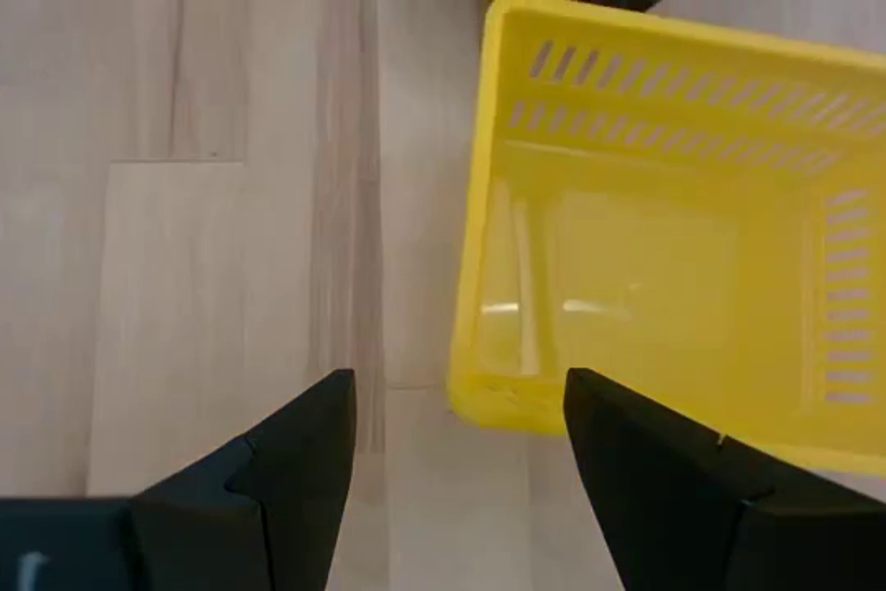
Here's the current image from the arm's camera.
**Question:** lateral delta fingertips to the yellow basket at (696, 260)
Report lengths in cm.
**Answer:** Roughly 9.4 cm to the right for the yellow basket at (696, 260).

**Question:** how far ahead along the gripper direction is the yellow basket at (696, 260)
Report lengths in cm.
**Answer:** The yellow basket at (696, 260) is 9.0 cm ahead.

